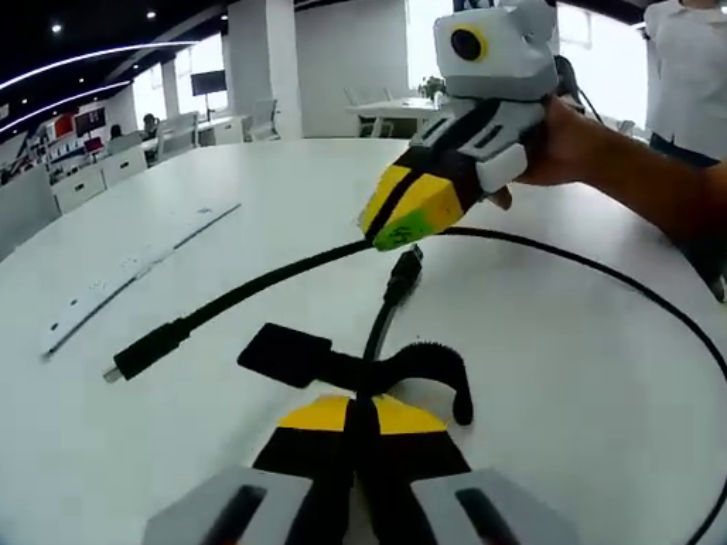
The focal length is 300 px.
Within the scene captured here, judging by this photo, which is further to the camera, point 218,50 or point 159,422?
point 218,50

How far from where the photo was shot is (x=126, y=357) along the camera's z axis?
74 mm

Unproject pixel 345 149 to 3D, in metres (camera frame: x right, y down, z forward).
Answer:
(-0.036, -0.257, 0.587)

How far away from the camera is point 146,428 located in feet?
0.36

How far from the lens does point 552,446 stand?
0.10 m

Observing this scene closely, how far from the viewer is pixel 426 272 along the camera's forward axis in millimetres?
218

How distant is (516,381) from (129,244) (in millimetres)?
409

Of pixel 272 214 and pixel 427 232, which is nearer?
pixel 427 232

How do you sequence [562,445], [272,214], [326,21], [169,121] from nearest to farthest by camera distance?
1. [562,445]
2. [272,214]
3. [169,121]
4. [326,21]

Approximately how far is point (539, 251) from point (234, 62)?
4719 mm

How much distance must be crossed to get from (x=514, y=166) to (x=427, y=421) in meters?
0.13

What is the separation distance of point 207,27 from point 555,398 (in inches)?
253.87

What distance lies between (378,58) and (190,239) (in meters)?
4.85

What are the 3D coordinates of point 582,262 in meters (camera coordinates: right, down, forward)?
(0.198, -0.006, 0.216)

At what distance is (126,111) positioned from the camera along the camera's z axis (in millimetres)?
4777

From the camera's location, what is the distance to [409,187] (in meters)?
0.16

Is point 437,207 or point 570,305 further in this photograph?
point 570,305

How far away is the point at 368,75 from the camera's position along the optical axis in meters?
4.01

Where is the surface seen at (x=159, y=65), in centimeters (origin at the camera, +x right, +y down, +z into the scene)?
(-466.8, -465.1, 434.4)

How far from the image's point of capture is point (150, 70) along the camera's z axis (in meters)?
4.42

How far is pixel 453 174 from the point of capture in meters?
0.14

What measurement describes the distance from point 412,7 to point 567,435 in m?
5.11

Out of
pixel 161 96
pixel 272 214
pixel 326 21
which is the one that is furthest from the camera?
pixel 161 96
